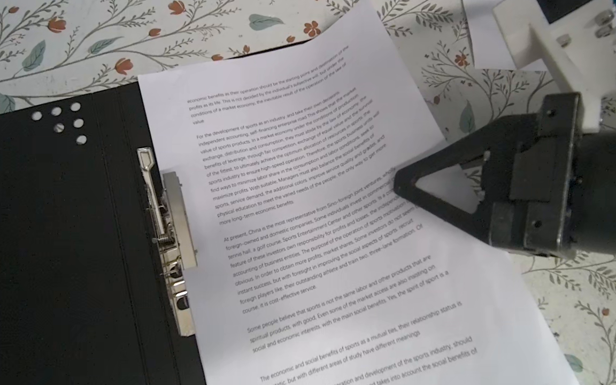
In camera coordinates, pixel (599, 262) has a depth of 29.5 cm.
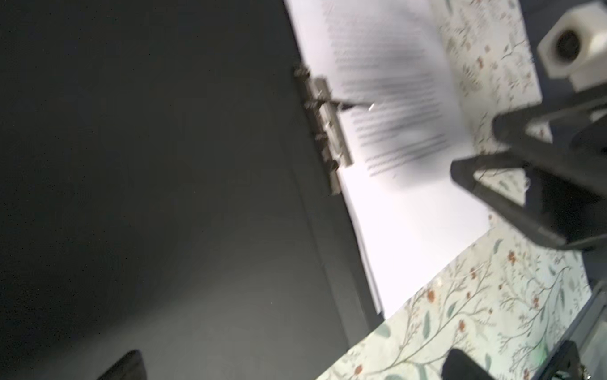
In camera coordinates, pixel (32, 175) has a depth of 13.2 cm.
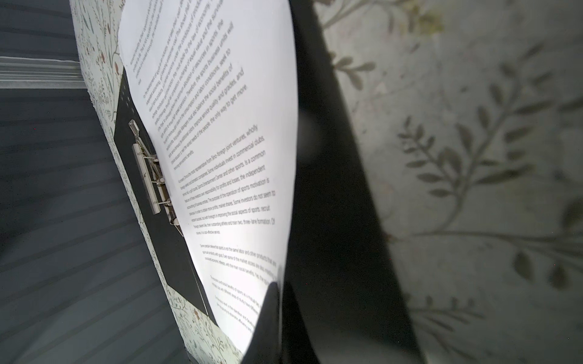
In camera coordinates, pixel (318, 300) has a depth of 10.5 cm.
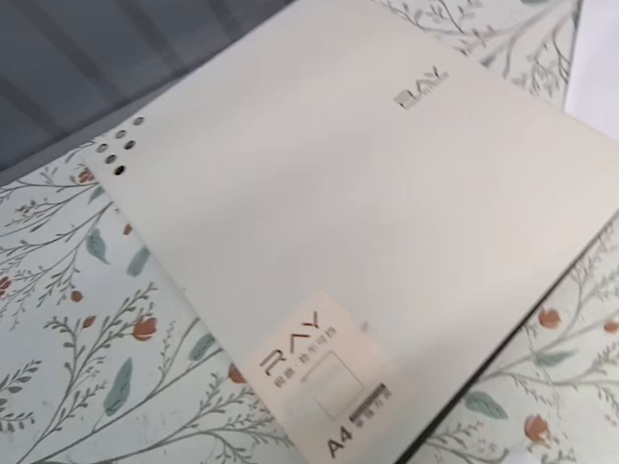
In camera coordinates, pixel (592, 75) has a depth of 29.2 cm.
